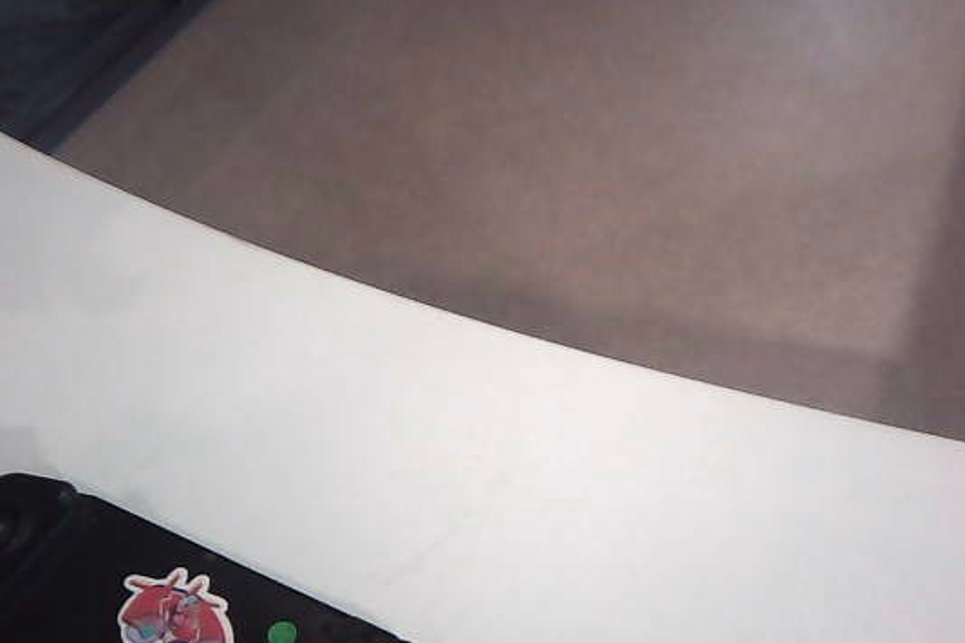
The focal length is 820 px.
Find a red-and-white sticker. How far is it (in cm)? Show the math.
Pixel: (176, 618)
Opposite edges: (118, 620), (228, 620)
Size in the image = 228 - 118 = 110 px
Physical size ≈ 3.9 cm
Depth = focal length * physical size / size in the image = 820 * 3.9 / 110 = 29.1 cm
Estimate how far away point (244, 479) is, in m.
0.36
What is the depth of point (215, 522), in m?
0.35
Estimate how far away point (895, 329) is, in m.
1.27
